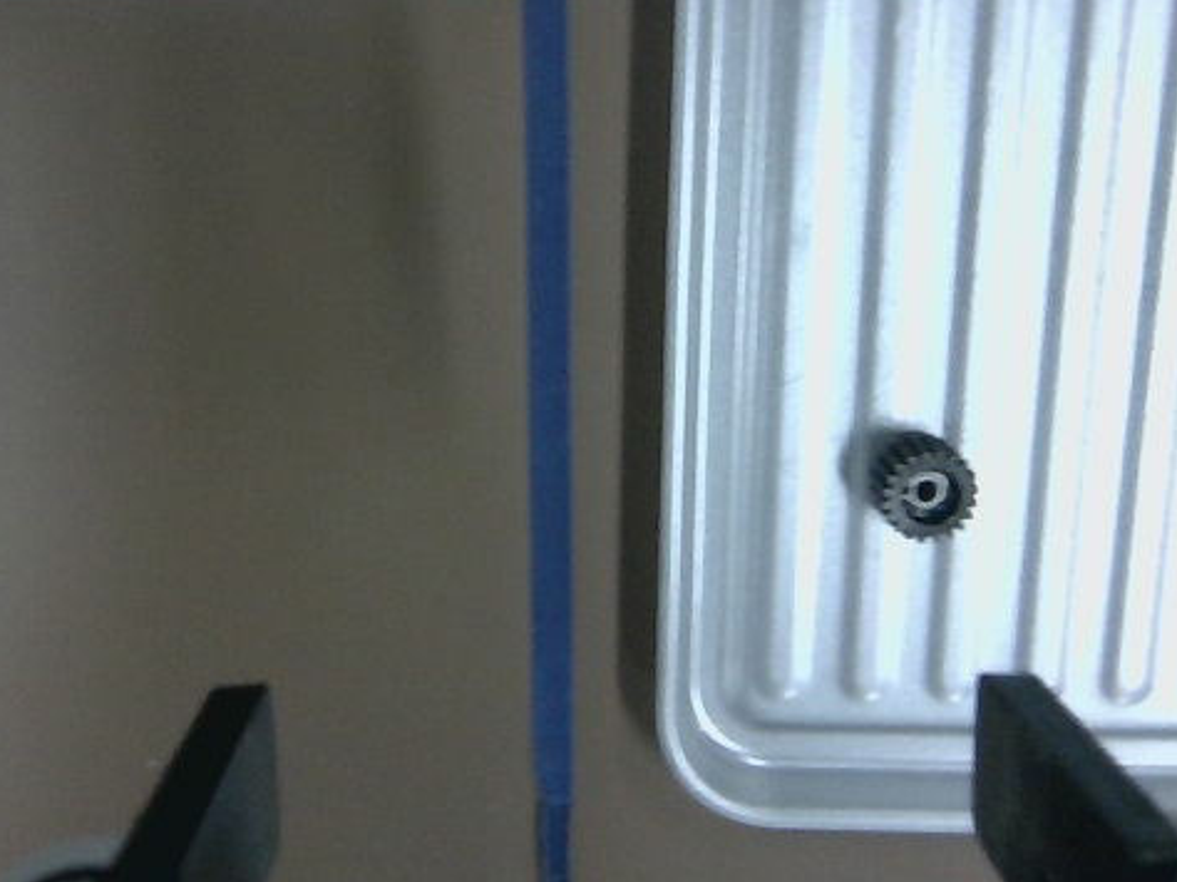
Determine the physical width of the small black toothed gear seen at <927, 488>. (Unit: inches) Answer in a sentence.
The estimated width of the small black toothed gear seen at <927, 488> is 0.8 in.
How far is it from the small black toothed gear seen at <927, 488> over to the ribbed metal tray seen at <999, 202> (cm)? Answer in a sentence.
The small black toothed gear seen at <927, 488> and the ribbed metal tray seen at <999, 202> are 6.4 cm apart.
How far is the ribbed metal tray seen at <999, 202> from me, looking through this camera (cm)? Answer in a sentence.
The camera sees the ribbed metal tray seen at <999, 202> at a depth of 24.7 cm.
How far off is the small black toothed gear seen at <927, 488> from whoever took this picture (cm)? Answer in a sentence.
From the lens, the small black toothed gear seen at <927, 488> is about 25.4 cm away.
